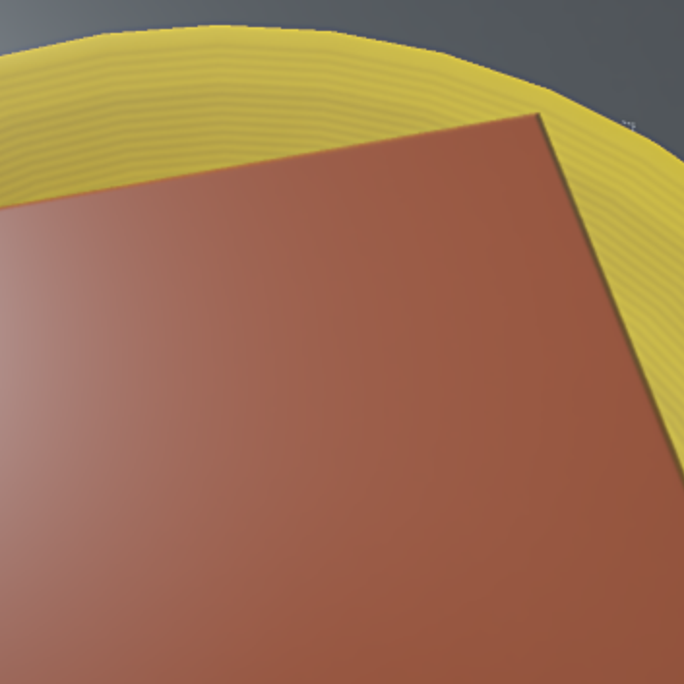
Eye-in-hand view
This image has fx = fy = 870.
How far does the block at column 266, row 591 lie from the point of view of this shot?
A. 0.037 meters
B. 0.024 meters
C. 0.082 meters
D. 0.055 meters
D
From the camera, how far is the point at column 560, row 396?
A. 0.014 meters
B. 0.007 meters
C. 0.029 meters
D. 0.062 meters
D
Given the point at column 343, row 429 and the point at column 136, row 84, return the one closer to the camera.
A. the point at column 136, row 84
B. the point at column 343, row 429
B
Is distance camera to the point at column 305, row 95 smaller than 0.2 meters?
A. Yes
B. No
A
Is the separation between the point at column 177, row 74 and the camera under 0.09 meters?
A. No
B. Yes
A
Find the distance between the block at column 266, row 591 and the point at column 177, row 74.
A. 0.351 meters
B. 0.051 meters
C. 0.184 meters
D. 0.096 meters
D
